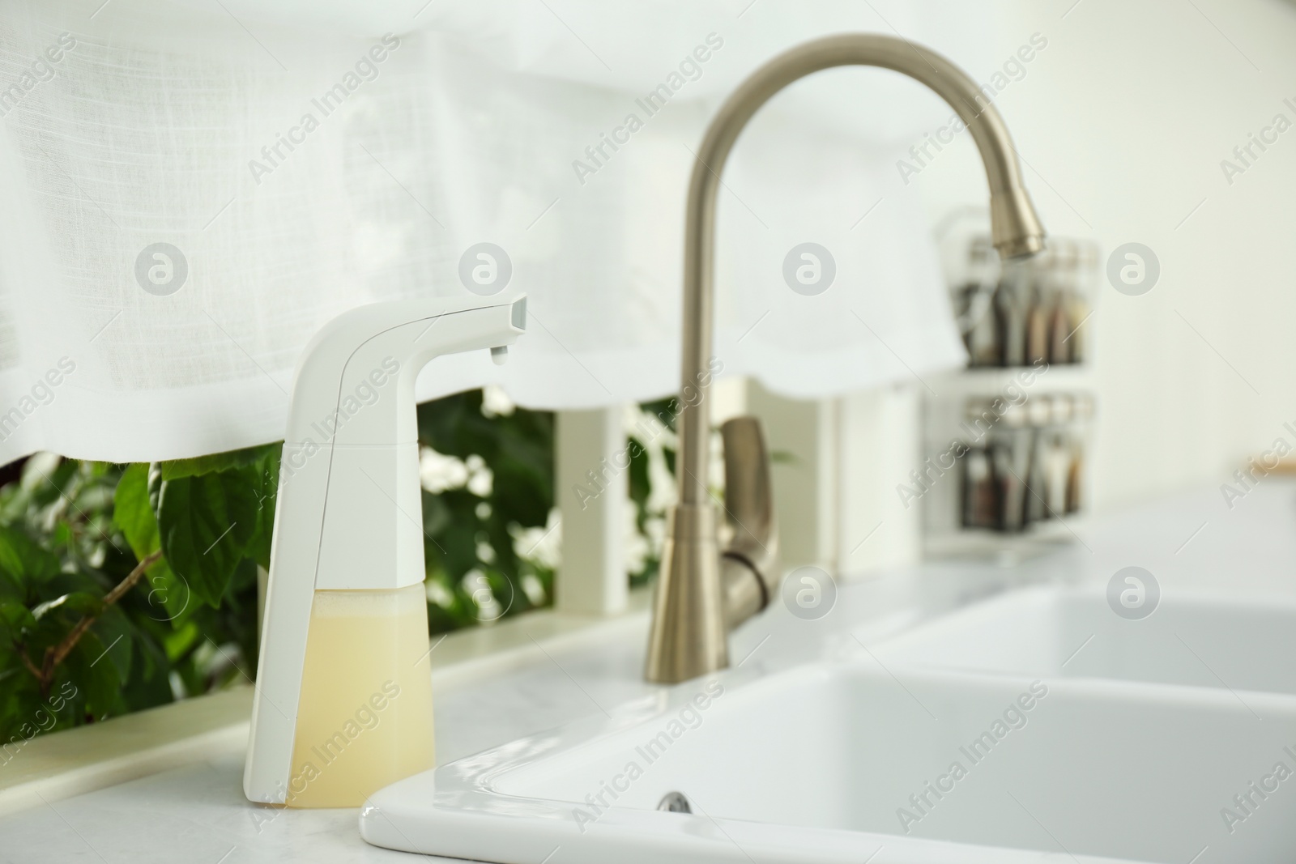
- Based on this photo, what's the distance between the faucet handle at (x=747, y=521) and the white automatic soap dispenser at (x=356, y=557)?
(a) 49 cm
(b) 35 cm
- (b) 35 cm
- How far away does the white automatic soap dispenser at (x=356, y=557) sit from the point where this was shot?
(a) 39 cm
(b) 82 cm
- (b) 82 cm
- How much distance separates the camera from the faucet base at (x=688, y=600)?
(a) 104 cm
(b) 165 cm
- (a) 104 cm
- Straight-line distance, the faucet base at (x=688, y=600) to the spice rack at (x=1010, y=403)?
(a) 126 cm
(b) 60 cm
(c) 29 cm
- (b) 60 cm
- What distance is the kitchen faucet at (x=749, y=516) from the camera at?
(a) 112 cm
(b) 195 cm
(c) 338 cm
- (a) 112 cm
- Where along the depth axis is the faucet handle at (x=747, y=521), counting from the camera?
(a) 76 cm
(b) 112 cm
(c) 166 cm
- (b) 112 cm
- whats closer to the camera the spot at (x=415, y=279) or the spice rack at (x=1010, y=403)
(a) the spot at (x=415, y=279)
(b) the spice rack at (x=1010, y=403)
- (a) the spot at (x=415, y=279)
